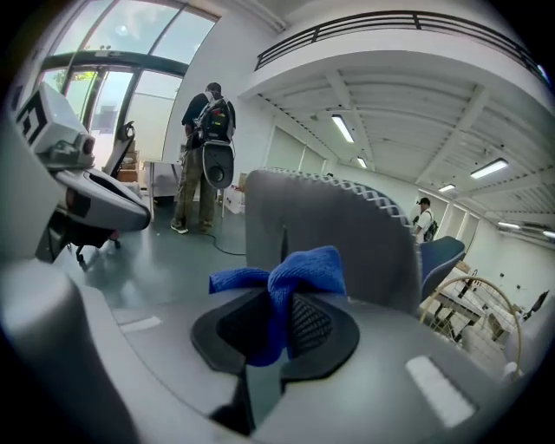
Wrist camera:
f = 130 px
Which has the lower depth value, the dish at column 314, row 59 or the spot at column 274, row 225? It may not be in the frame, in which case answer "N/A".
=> N/A
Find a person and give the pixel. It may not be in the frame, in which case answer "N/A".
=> column 190, row 178
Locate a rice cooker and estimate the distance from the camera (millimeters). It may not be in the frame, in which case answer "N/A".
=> N/A
